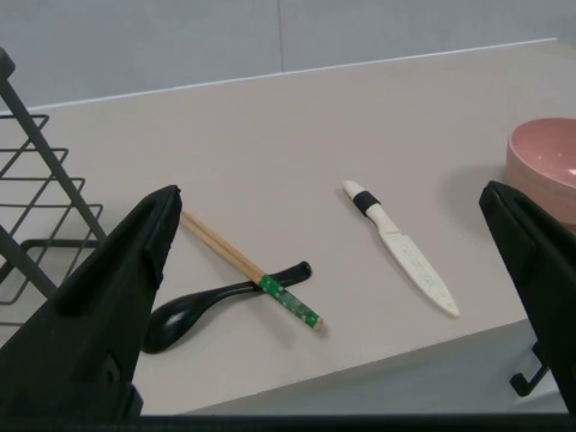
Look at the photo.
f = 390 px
When you look at this picture and think about how far things are from the camera, which would you say is nearer, the spot at pixel x=540, y=193 or the spot at pixel x=275, y=183? Answer: the spot at pixel x=540, y=193
How far does the knife at x=403, y=247 lie from the point of view of this shot? Answer: 38.6cm
From the camera's point of view, is the spot at pixel x=256, y=307 or the spot at pixel x=133, y=70 farther away? Answer: the spot at pixel x=133, y=70
Along the viewing direction, how far away is the spot at pixel x=478, y=179? Answer: 47.9cm
Which is nearer in depth, the spot at pixel x=361, y=321 or the spot at pixel x=437, y=174? Answer: the spot at pixel x=361, y=321
